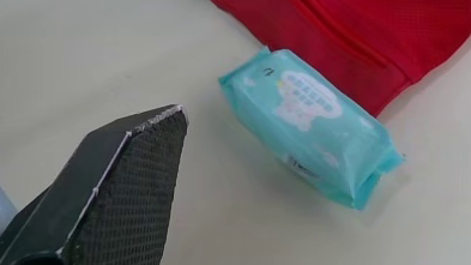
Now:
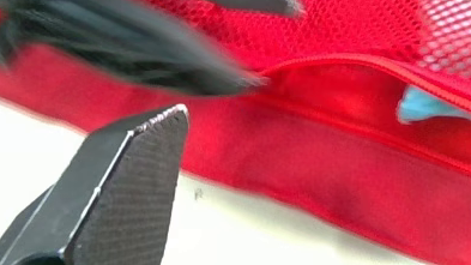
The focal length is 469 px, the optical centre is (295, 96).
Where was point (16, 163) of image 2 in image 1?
[133, 30]
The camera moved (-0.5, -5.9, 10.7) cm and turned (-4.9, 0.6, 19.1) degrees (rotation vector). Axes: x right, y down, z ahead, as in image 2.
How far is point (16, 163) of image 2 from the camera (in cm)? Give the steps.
Match in image 1: (133, 30)
Lens distortion: small
Without the rotation = (133, 30) rotated by (4.9, -0.6, -19.1) degrees = (106, 48)
Shift in y = 48 − 163 = -115 px
Pixels from centre = 48 − 96 = -48 px
Depth = (focal length × move down − pixels from centre × move ahead) / shift = (469 × (-5.9) − (-48) × 10.7) / (-115) = (-2767.1 − (-513.6)) / (-115) = -2253.5 / (-115) = 19.6 cm
